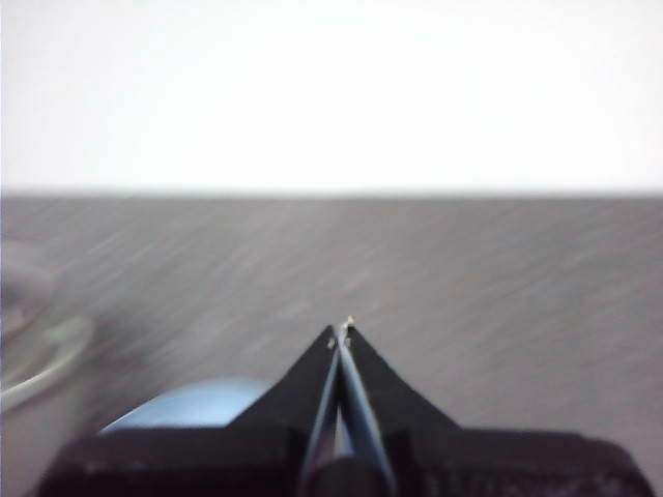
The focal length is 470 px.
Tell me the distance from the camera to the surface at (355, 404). 0.094 m
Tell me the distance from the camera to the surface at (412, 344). 0.471 m
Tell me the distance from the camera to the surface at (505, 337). 0.470 m
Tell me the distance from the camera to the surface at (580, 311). 0.498 m
